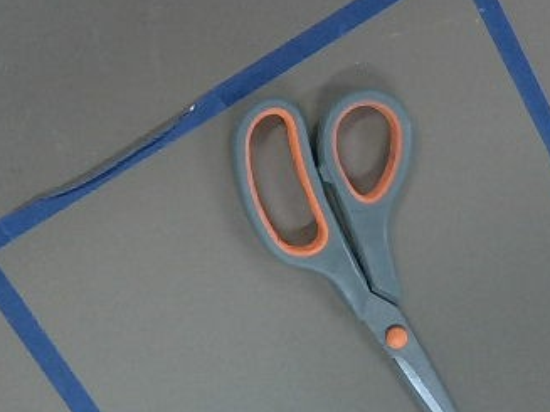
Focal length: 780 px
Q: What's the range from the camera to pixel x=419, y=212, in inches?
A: 13.8 in, roughly.
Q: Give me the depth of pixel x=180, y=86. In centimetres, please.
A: I'd say 32.2 cm.
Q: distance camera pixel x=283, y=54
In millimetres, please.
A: Looks like 329 mm.
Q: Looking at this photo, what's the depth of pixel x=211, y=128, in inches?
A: Looks like 12.8 in.
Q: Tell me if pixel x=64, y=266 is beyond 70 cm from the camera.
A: no
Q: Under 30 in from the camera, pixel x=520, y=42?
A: yes
